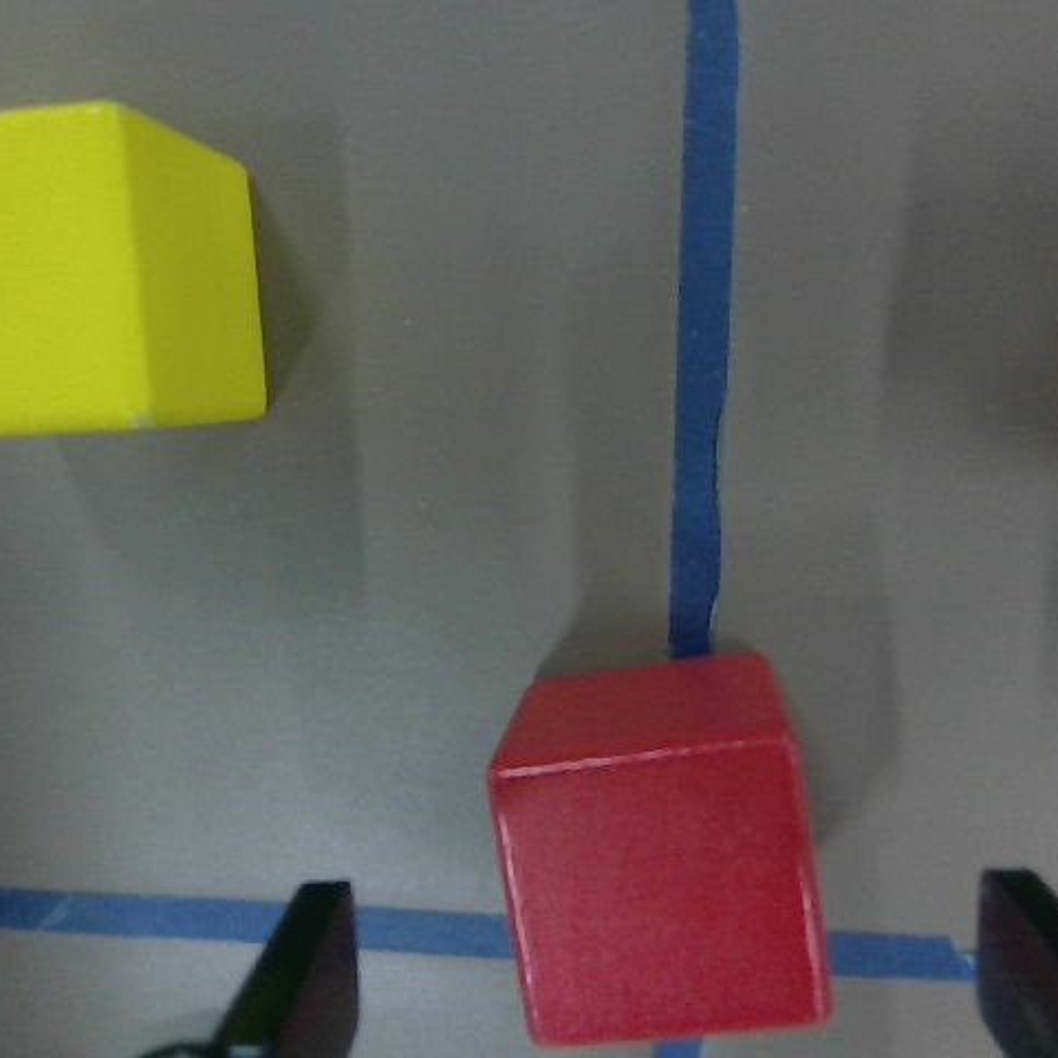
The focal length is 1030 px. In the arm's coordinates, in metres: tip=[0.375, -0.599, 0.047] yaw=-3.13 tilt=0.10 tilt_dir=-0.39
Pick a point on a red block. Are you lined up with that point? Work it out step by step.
Red block: at (651, 821)
Spot straight below the gripper: (659, 895)
Error right in the image ≈ -0.001 m
Error up in the image ≈ 0.012 m
Image right, in the arm's axes = (cos(yaw), sin(yaw)) = (cos(-3.13), sin(-3.13)) = (-1.000, -0.012)
Image up, in the arm's axes = (-sin(yaw), cos(yaw)) = (0.012, -1.000)
Move = error right × image right + error up × image up = -0.001 × (-1.000, -0.012) + 0.012 × (0.012, -1.000) = (0.001, -0.012) m
Goal = tip + move = (0.375, -0.599) + (0.001, -0.012) = (0.376, -0.611) m
Length of the move = √(0.001² + (-0.012)²) = 0.012 m
Lined up (within 0.02 m)? 0.012 < 0.02, so yes
